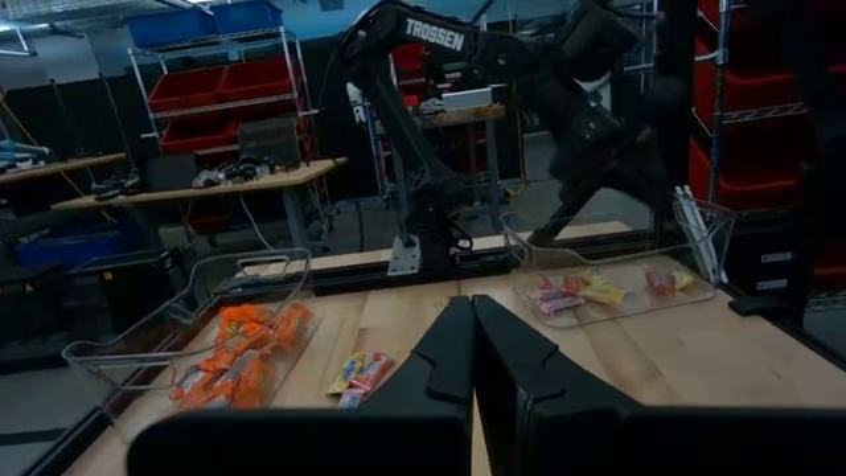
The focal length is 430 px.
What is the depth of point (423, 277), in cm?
68.0
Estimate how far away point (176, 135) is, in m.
3.352
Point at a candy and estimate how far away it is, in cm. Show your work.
Position in the image: (350, 369)
Edge pixels: (335, 393), (362, 353)
Apparent size = √((362 - 335)² + (393 - 353)²) = 48 px
Real size ≈ 5.3 cm
Distance = focal length × real size / apparent size = 430 × 5.3 / 48 = 47.5 cm
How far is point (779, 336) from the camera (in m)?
0.440
